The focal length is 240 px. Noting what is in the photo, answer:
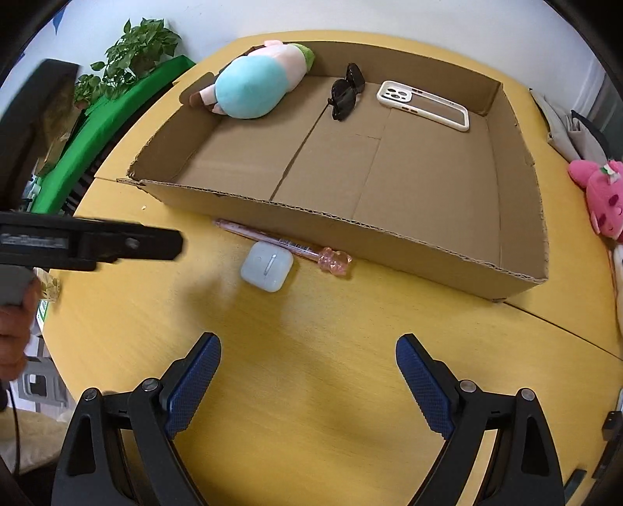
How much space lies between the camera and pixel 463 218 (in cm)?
20.9

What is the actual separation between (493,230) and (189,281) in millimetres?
329

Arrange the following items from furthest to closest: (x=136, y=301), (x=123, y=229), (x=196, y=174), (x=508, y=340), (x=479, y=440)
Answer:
(x=196, y=174) > (x=136, y=301) > (x=508, y=340) > (x=123, y=229) > (x=479, y=440)

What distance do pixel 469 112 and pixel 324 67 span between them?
0.856 ft

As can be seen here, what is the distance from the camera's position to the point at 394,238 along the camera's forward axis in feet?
0.462

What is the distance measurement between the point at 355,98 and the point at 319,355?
33.6 cm

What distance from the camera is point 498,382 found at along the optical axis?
152 mm

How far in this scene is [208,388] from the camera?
0.615 feet

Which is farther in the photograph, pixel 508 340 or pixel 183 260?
pixel 183 260

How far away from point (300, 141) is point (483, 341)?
0.983 ft

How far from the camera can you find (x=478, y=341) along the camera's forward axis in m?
0.169

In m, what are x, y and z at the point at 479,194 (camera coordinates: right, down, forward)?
(0.198, -0.087, 0.216)

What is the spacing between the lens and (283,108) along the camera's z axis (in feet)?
0.992

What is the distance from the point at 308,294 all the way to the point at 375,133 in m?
0.220

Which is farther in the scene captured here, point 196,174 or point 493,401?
point 196,174

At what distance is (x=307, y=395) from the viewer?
0.178m

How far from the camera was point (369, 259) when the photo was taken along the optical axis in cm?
20.3

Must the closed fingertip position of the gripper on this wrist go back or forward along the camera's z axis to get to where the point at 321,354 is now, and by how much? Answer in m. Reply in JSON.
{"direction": "forward", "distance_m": 0.059}

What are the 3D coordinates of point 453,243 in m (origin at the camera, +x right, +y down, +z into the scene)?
(0.141, -0.025, 0.202)

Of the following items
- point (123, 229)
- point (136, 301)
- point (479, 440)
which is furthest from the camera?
point (136, 301)

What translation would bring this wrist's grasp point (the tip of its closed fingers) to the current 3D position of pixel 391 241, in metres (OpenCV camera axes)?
(0.053, -0.054, 0.017)

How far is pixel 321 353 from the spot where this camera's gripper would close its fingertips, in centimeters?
6.8

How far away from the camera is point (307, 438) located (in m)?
0.164

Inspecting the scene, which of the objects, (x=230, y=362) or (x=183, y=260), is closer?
(x=230, y=362)

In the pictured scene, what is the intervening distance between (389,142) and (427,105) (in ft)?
0.429

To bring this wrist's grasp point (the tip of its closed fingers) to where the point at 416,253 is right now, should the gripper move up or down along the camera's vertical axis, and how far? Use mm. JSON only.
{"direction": "up", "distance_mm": 47}

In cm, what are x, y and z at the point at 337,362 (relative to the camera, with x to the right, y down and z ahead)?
(2.3, 7.6, 18.4)
